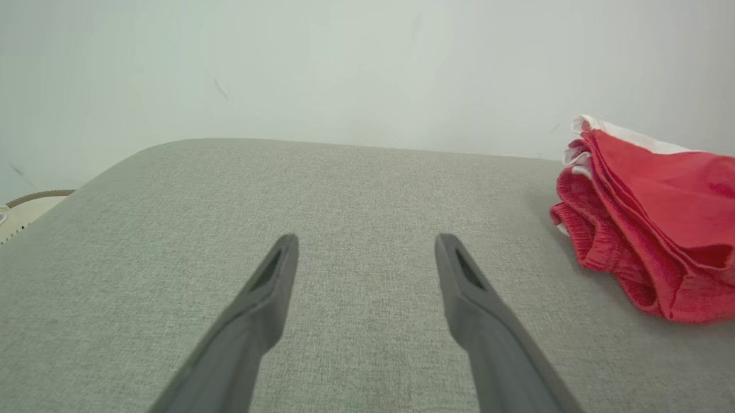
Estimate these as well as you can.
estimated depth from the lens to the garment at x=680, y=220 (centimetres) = 21.3
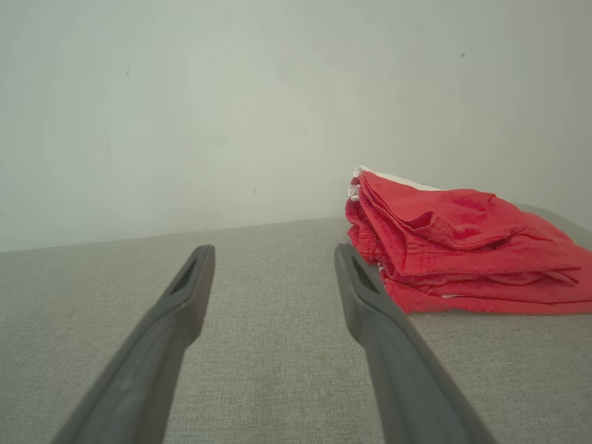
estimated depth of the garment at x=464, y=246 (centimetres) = 23.4
